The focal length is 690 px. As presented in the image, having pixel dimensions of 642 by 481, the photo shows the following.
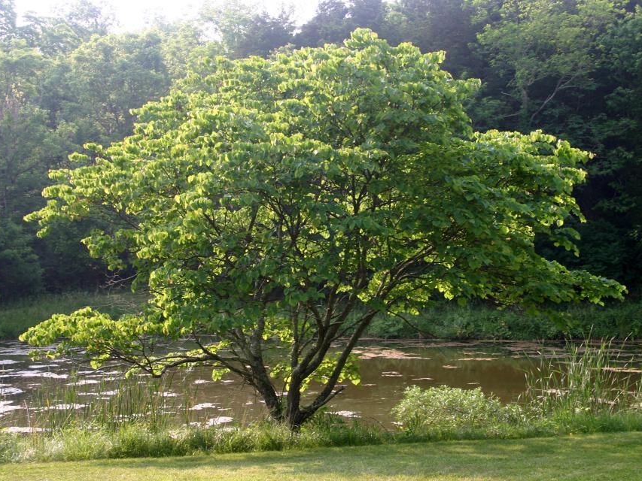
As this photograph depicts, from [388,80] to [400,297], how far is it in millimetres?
3250

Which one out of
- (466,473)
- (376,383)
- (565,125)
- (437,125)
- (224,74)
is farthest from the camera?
(565,125)

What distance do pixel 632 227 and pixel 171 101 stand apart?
2662cm

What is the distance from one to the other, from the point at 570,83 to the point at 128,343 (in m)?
31.4

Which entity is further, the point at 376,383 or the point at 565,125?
the point at 565,125

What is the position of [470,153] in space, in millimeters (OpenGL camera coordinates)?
(1886, 1095, -8662)

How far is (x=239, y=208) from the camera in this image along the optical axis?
10.0 m

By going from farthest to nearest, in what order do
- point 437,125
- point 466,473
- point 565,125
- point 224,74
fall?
point 565,125
point 224,74
point 437,125
point 466,473

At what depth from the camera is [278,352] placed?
20.8 m

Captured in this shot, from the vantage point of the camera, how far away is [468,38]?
38.0 meters

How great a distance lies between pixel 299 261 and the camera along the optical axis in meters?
8.61

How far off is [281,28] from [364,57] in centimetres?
3652

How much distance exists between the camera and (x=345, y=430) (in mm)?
9731

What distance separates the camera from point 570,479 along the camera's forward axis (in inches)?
257

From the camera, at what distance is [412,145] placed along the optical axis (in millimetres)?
8283

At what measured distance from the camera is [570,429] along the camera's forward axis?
951 centimetres

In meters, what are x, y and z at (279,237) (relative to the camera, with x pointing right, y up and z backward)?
(-0.56, 0.04, -9.34)

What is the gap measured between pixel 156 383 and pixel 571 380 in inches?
247

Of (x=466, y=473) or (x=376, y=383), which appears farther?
(x=376, y=383)

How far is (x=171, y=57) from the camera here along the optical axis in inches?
1908

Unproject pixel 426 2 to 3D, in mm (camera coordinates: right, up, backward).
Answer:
(5966, 13486, -38984)

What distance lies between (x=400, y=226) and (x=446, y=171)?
903mm
